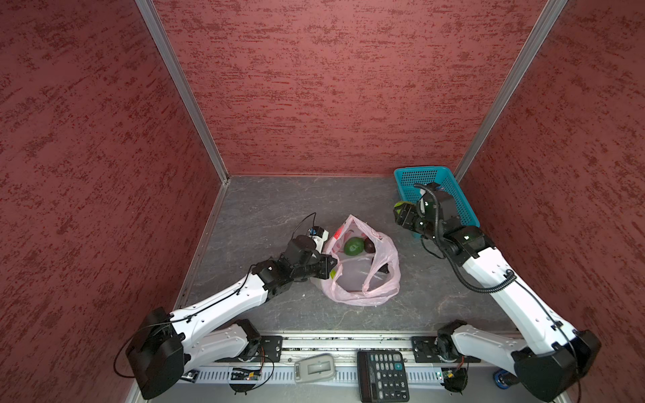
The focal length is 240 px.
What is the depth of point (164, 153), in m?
0.826
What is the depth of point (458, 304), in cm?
85.3
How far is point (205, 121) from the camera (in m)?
1.031
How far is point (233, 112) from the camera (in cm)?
99.9
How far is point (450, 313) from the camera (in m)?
0.831
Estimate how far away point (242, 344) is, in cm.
62.1
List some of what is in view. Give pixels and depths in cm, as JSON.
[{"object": "dark green avocado", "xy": [353, 246], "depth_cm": 92.7}, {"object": "aluminium front rail", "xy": [344, 348], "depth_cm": 76.8}]
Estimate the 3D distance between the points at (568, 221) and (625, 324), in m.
0.262
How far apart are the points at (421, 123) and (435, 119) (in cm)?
5.8
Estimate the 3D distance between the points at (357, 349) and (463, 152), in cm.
97.7
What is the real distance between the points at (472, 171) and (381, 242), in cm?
70.6
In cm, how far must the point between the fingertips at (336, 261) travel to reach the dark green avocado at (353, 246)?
16.1
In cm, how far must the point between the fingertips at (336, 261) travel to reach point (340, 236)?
8.4
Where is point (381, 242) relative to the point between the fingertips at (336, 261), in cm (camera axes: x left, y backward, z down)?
-14.9, -0.6, -5.7
